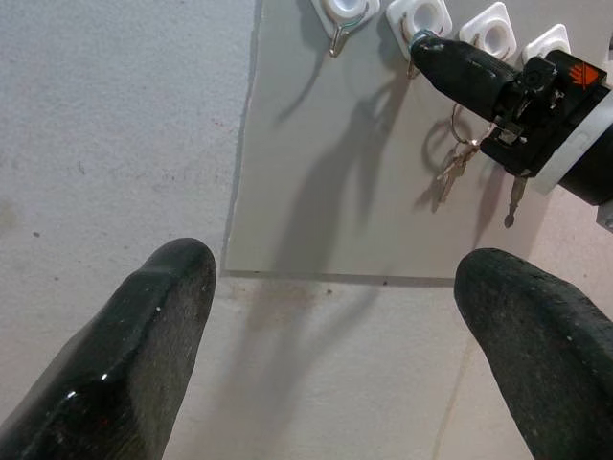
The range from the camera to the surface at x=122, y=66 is 23.0 cm.
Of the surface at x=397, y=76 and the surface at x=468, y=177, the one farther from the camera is the surface at x=468, y=177.
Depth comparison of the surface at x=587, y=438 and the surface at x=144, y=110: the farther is the surface at x=144, y=110.
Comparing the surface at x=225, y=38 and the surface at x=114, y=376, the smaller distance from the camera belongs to the surface at x=114, y=376.
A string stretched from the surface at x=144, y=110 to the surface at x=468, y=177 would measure 25.6 cm.
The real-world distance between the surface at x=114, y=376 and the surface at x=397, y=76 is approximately 27.7 cm.
